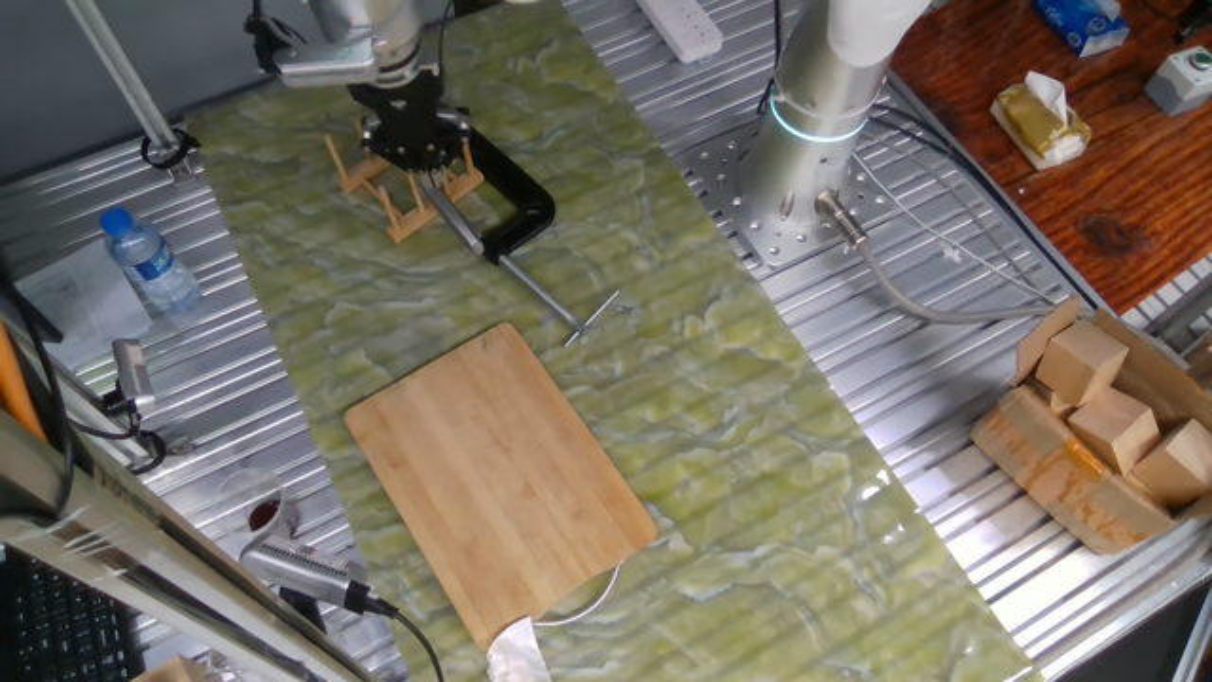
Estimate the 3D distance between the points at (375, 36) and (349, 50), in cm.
3.2
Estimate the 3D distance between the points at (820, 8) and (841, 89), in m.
0.109
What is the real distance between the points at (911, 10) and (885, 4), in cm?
3.9
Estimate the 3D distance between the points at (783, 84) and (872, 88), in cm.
10.4
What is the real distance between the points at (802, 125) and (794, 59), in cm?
8.7
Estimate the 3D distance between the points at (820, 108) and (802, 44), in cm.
8.2
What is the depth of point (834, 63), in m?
0.972
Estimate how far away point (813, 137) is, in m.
1.079
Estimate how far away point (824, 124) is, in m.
1.055
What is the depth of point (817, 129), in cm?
106.6
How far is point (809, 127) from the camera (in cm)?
106.6
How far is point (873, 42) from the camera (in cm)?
94.2
